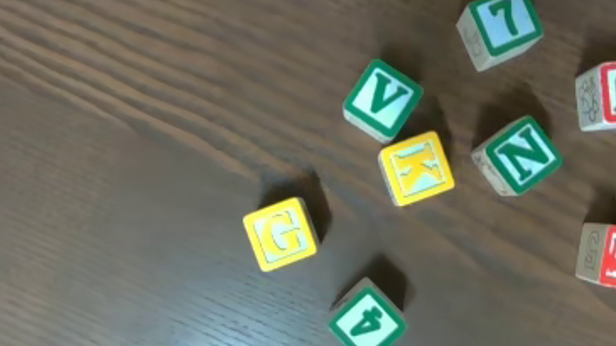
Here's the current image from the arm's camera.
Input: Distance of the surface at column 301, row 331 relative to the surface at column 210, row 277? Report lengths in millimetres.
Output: 59 millimetres
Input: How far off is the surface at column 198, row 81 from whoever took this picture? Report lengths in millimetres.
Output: 313 millimetres
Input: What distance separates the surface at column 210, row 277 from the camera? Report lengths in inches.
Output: 12.1 inches
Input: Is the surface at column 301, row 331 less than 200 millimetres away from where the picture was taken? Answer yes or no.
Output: no
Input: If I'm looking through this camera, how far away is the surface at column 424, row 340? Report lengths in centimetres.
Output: 29.5 centimetres
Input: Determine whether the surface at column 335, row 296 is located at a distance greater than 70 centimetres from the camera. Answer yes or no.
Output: no
